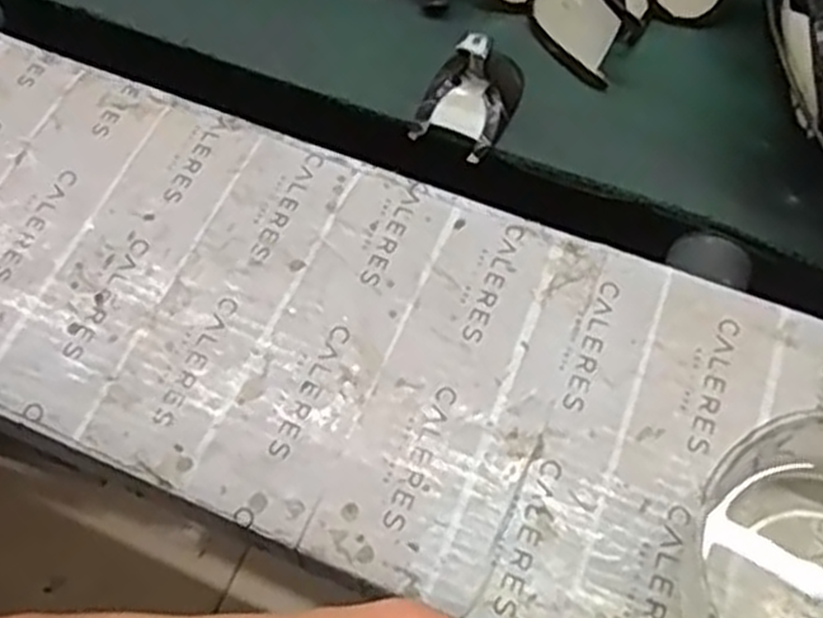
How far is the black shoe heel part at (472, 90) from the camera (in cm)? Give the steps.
Edge pixels: (478, 32), (420, 138)
Real size ≈ 6.6 cm
Size in the image = √((478 - 420)² + (138 - 32)²) = 121 px
Focal length ≈ 930 px
Depth = focal length · real size / size in the image = 930 · 6.6 / 121 = 50.7 cm
